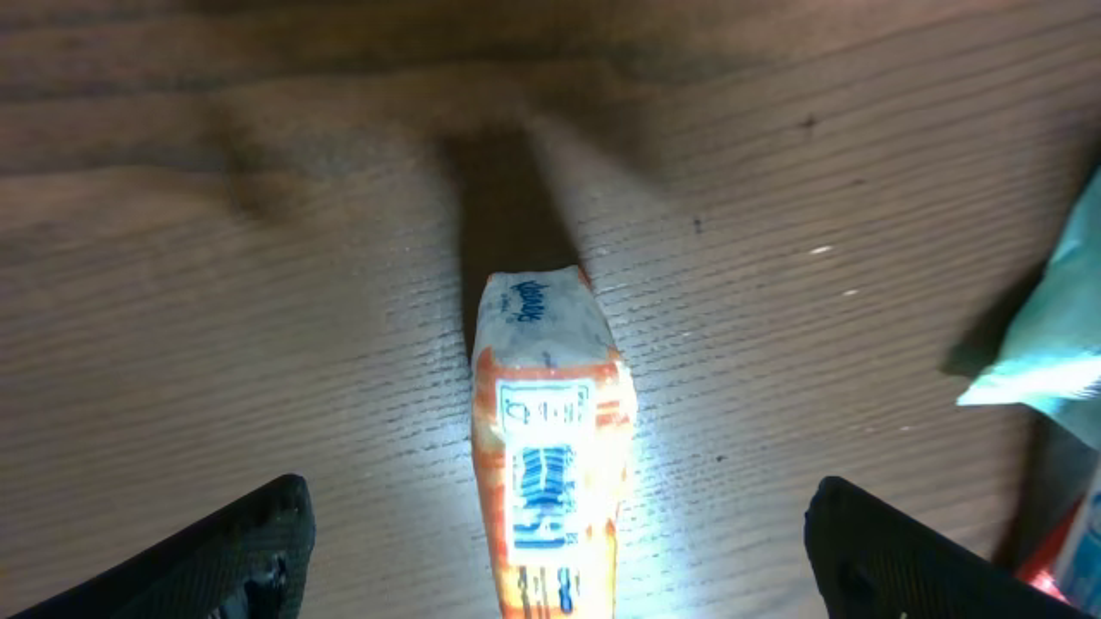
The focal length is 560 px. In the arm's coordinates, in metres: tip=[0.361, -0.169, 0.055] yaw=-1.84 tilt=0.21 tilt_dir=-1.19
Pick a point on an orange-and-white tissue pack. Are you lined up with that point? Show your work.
Orange-and-white tissue pack: pixel (556, 404)
Spot straight below the gripper: (539, 466)
Gap right in the picture ≈ 0.003 m
Gap up in the picture ≈ 0.013 m
Picture right, in the arm's axes = (cos(yaw), sin(yaw)) = (cos(-1.84), sin(-1.84)) = (-0.266, -0.964)
Picture up, in the arm's axes = (-sin(yaw), cos(yaw)) = (0.964, -0.266)
Move = gap right × picture right + gap up × picture up = 0.003 × (-0.266, -0.964) + 0.013 × (0.964, -0.266) = (0.012, -0.006) m
Goal = tip + move = (0.361, -0.169) + (0.012, -0.006) = (0.373, -0.175) m
Length of the move = √(0.012² + (-0.006)²) = 0.013 m
Lined up (within 0.02 m)? 0.013 < 0.02, so yes
